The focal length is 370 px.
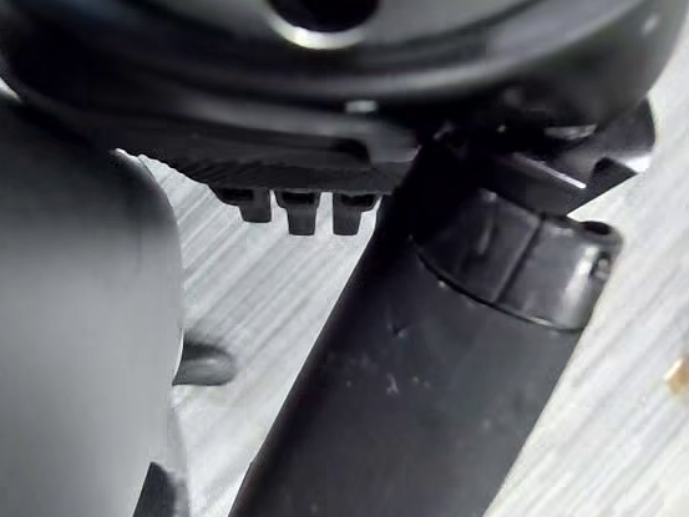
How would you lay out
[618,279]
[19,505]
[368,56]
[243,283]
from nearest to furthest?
[368,56], [19,505], [243,283], [618,279]

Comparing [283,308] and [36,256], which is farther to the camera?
[283,308]

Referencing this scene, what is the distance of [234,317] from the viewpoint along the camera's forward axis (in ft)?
2.03

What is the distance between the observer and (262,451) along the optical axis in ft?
0.21

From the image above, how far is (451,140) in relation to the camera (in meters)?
0.06

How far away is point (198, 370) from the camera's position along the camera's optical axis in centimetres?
60.1

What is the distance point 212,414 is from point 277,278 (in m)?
0.27

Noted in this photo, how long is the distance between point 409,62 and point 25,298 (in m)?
0.09

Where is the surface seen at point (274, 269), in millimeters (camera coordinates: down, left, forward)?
(21, 117, 624)

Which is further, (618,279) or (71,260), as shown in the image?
(618,279)

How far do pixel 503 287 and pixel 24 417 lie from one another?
9.8 centimetres

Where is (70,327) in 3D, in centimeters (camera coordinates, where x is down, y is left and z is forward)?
(1.6, 6.4, 8.6)

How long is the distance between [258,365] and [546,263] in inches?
25.65

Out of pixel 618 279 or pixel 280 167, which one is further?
pixel 618 279

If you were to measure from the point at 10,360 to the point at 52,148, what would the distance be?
0.05 m

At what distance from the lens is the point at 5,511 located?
0.07 m

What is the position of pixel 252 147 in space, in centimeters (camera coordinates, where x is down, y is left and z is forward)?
(-1.8, 1.5, 6.3)

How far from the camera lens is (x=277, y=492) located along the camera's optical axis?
0.191ft

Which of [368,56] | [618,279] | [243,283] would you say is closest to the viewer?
[368,56]

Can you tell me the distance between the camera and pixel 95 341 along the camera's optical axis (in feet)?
0.30

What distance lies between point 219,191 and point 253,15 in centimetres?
5.8

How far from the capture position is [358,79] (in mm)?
48

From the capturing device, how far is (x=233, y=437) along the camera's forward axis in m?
0.67
